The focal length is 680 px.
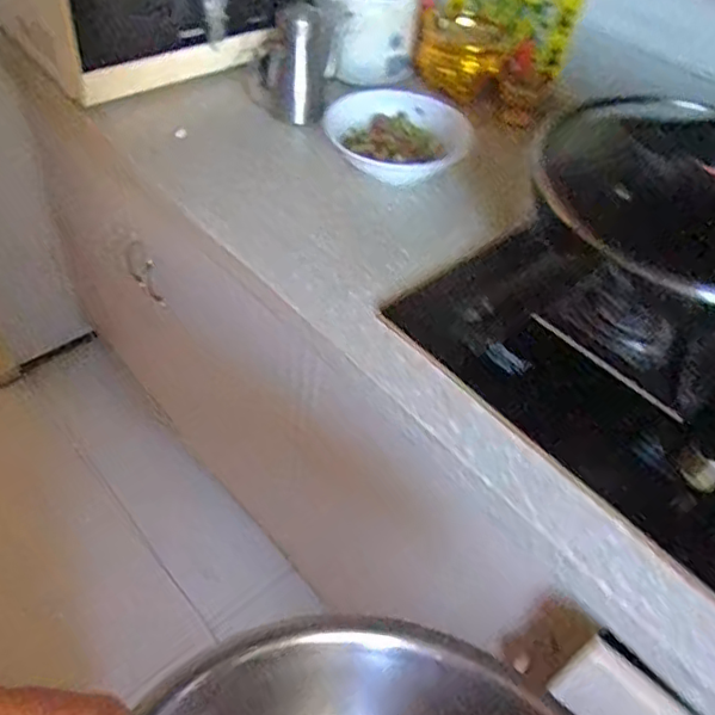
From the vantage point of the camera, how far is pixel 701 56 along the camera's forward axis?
92.8cm

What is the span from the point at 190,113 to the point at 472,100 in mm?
431

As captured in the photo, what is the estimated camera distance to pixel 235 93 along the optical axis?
3.265 ft

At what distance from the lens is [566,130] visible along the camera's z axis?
2.278ft

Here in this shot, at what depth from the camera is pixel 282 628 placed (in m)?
0.52

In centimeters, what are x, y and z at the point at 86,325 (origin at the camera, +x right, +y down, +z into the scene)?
(-64.8, -7.7, 159.4)

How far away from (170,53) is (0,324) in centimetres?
86.3

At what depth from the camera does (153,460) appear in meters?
1.64

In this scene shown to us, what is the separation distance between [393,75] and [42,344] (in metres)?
1.03

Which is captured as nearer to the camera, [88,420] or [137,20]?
[137,20]

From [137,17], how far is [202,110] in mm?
151

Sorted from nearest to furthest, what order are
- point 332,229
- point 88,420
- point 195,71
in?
point 332,229
point 195,71
point 88,420

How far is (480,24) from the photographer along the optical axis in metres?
1.04

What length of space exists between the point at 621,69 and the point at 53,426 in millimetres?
1380

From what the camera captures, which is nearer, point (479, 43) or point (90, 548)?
point (479, 43)

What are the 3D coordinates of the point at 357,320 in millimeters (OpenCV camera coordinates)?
(0, -41, 738)

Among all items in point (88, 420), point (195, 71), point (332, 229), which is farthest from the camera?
point (88, 420)

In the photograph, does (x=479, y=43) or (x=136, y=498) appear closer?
(x=479, y=43)

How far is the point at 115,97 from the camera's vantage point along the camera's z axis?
96.6 cm

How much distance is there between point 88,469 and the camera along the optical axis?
163.9 centimetres

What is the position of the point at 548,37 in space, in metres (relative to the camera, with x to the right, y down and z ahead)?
(0.284, -0.477, 1.004)

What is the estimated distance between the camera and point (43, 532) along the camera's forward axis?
161.0 cm

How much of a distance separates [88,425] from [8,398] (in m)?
0.19
